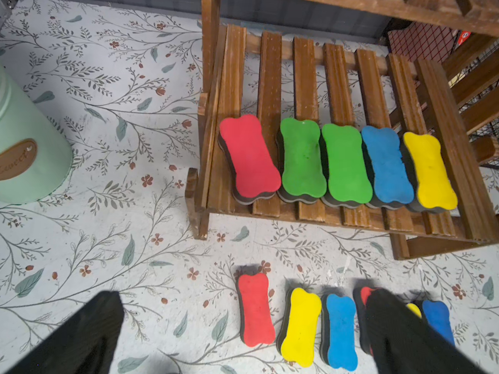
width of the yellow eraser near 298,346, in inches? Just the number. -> 1.3
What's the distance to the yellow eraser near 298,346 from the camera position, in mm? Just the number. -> 294
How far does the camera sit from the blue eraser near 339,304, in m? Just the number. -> 0.317
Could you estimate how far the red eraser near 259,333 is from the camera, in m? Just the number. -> 0.293
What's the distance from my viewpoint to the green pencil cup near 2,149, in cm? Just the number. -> 25.3
